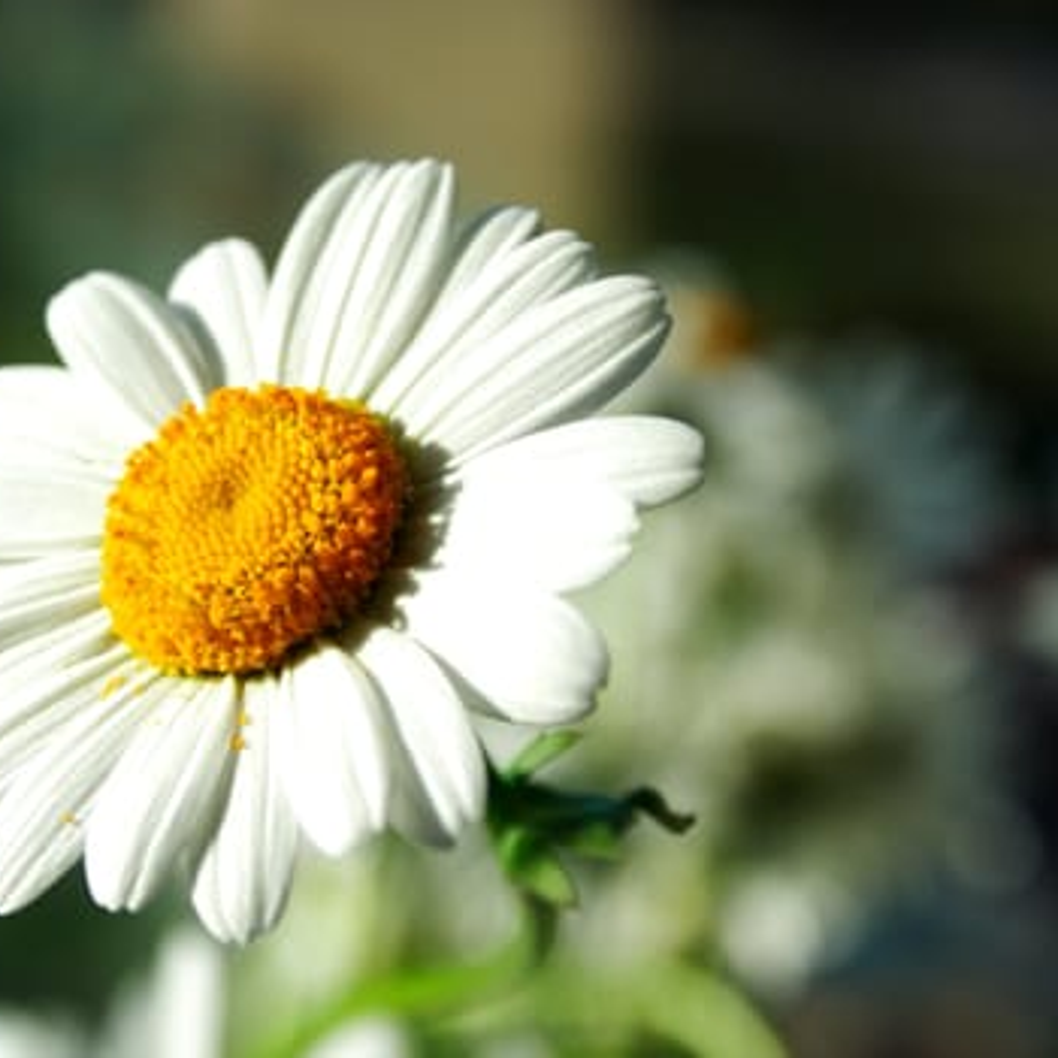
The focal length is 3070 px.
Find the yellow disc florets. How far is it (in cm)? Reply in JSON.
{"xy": [249, 527], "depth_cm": 14.5}
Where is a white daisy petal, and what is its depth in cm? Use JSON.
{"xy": [249, 832], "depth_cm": 13.2}
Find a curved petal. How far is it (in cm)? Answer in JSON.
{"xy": [606, 457], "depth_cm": 13.4}
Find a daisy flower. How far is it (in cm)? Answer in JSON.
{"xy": [270, 548], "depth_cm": 14.4}
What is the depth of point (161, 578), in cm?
14.3
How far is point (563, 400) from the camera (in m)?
0.14
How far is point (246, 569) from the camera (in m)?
0.14
